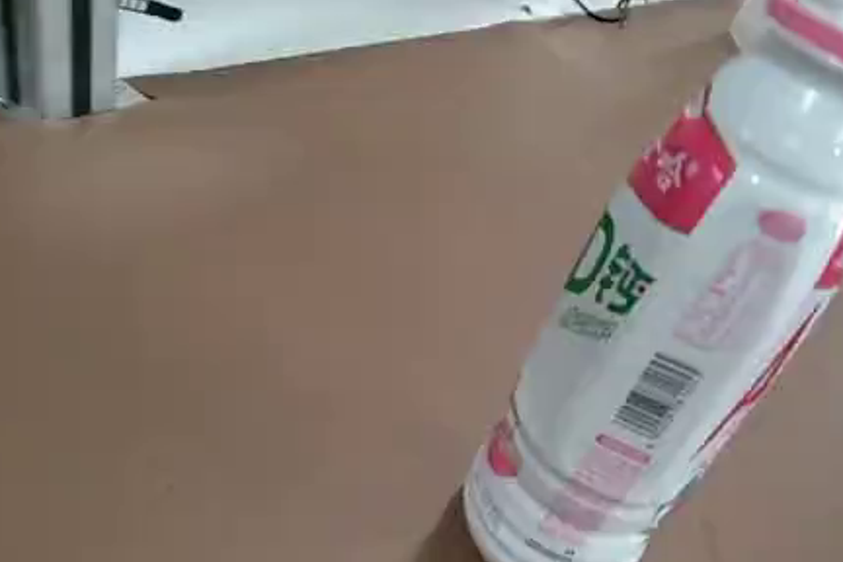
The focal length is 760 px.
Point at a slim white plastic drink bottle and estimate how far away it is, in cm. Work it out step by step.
Position in the image: (682, 311)
Edges: (608, 203), (803, 339)
Apparent span = √((803 - 608)² + (339 - 203)²) = 238 px
Physical span ≈ 6.0 cm
Distance = focal length · physical span / apparent span = 760 · 6.0 / 238 = 19.2 cm
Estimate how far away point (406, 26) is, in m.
0.624
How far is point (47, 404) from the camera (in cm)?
24.4
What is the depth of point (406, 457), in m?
0.279
